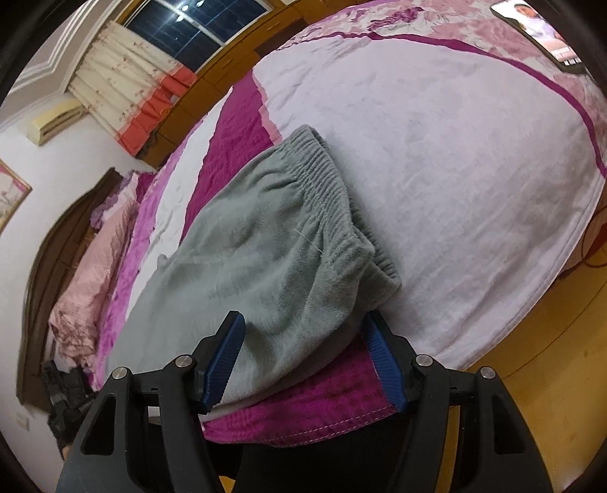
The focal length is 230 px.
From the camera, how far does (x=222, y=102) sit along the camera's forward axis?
1005mm

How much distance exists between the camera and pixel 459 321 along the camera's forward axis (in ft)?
0.253

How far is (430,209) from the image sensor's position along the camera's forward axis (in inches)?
3.73

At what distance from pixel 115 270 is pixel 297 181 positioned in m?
1.057

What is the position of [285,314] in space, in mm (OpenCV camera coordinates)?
(-9, 30, 114)

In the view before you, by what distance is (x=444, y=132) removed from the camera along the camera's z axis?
9.9cm

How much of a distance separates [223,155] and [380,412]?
1.216ft

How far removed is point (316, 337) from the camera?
0.093 m

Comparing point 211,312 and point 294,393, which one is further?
point 211,312

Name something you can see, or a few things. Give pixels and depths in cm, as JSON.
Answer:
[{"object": "waistband", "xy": [326, 181], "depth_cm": 11.1}]

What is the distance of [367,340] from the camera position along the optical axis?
0.315 ft

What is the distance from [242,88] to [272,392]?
97.5 cm

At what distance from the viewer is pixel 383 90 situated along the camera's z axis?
0.465 ft

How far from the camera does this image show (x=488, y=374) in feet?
0.183

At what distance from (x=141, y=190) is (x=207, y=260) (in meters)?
1.878

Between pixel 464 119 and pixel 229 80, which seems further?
pixel 229 80

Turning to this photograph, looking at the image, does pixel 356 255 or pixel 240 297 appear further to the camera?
pixel 240 297

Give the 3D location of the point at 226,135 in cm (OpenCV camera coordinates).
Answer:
(-15.0, -23.0, 39.2)
